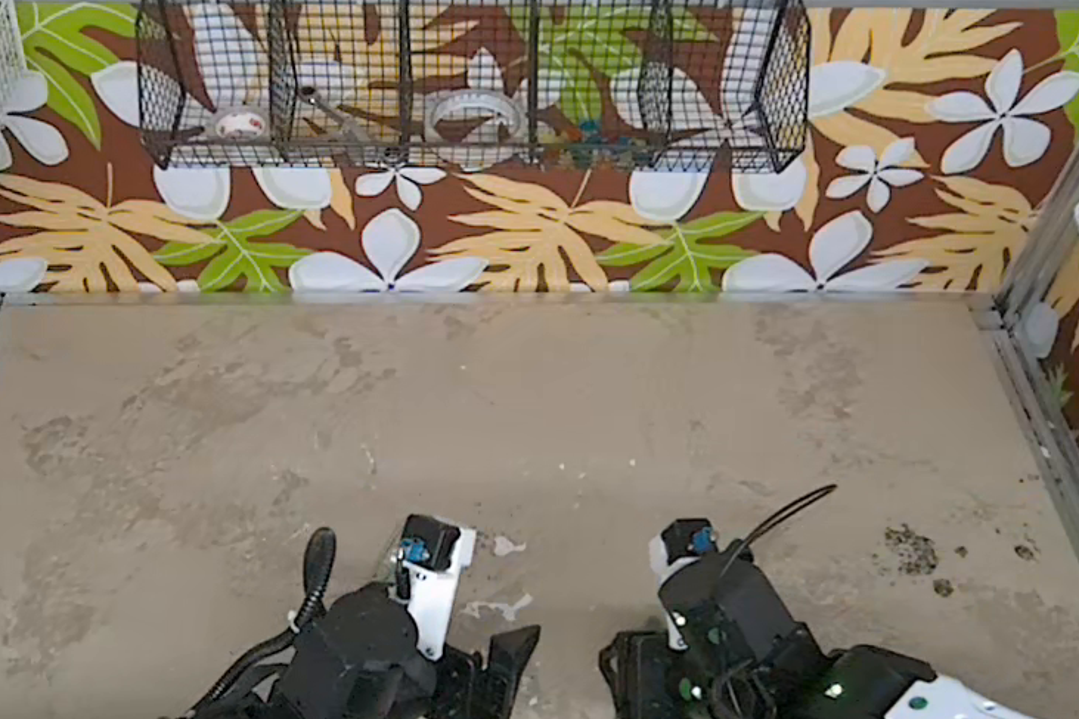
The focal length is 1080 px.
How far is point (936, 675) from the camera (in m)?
0.606
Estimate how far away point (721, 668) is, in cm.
66.1
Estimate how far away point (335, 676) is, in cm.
60.4
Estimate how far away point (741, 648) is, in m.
0.663
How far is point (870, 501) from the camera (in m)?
1.064
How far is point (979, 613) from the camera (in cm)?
99.1
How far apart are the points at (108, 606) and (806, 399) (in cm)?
73.1
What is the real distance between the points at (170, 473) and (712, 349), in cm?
59.1
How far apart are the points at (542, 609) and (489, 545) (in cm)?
8.1
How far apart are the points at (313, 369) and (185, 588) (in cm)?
28.4
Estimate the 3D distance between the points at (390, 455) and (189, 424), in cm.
21.3
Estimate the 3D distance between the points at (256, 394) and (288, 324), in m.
0.105
